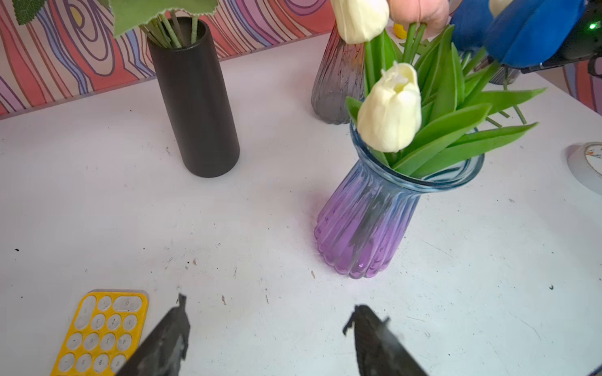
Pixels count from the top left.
pixel <511, 19> vs pixel <258, 108> nearer: Pixel <511, 19>.
shallower of pixel <425, 294> and pixel <102, 318>: Pixel <102, 318>.
estimated depth of pixel <72, 298>: 12.8 inches.
3D dist pixel <511, 19> to pixel <425, 294>: 12.4 inches.
depth reading for pixel <544, 174>: 19.9 inches.
pixel <90, 138> observed depth: 17.8 inches.
est. distance pixel <72, 298> to pixel <544, 174>: 29.0 inches.
